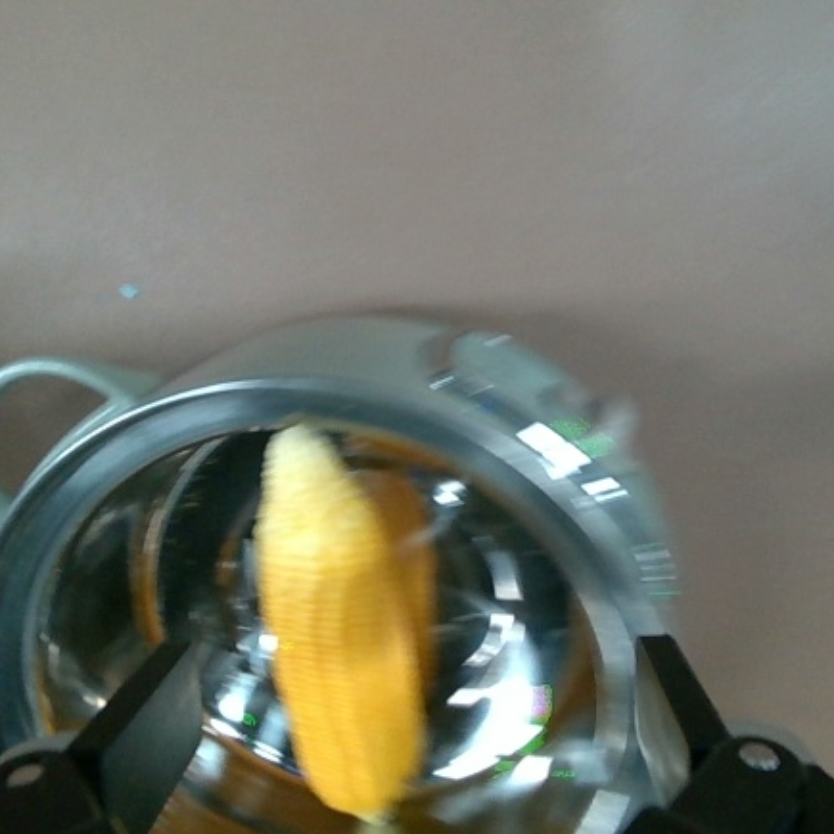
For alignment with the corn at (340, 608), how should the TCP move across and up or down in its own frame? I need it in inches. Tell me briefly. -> It's 1.2 in left and 1.0 in down.
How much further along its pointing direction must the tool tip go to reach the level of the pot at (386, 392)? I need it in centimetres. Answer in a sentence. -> The pot at (386, 392) lies ahead of the gripper tips, along the gripper axis, by 6.1 cm.
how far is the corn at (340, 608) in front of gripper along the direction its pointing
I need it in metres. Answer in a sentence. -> The forward offset of the corn at (340, 608) from the gripper's fingertips along the gripper's axis is 0.076 m.
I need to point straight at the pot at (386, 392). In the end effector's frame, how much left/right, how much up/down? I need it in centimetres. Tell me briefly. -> Move the gripper 1.3 cm left and 4.9 cm up.
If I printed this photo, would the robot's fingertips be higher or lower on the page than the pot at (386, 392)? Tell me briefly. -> In the photo, the robot's fingertips appear lower than the pot at (386, 392).
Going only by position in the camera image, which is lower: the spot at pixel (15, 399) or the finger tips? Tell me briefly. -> The finger tips are lower in the camera image.
